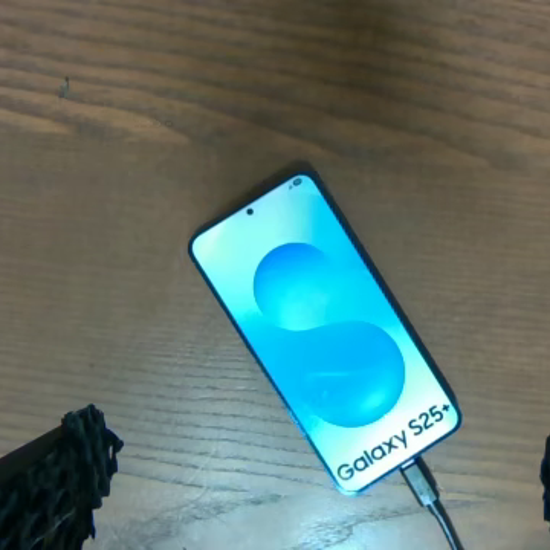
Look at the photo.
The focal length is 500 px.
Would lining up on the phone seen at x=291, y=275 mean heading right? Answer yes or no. No.
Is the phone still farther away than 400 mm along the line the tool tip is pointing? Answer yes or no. No.
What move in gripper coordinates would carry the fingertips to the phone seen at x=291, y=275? 18 mm to the left, then 38 mm down, then 154 mm forward.
